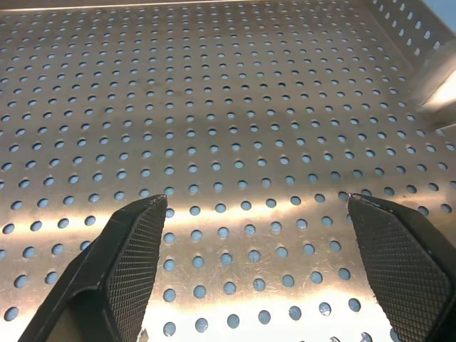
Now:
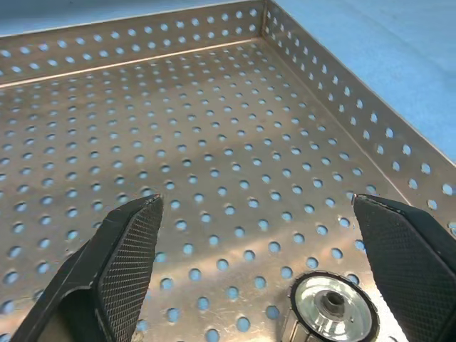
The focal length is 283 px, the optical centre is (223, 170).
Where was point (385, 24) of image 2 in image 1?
out of view
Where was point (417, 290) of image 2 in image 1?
on the gripper
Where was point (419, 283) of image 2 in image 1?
on the gripper
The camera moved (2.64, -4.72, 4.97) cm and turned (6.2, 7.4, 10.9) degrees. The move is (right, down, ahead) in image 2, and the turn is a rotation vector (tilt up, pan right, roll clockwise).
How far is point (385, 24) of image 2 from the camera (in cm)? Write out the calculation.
In image 1: out of view, so can't triangulate
Estimated depth ≈ 35.3 cm
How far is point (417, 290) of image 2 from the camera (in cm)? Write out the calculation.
In image 1: it moves with the camera, so can't triangulate
Estimated depth ≈ 6.8 cm
